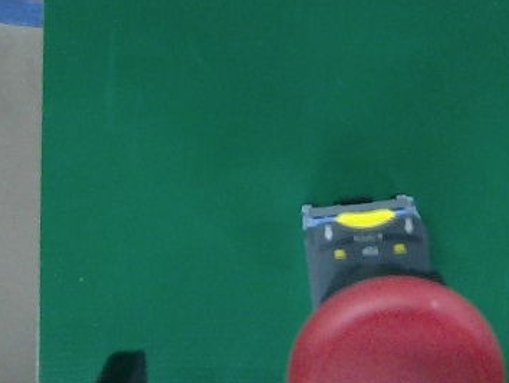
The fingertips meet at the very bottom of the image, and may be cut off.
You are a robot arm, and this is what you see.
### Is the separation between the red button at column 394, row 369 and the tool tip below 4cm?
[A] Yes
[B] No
A

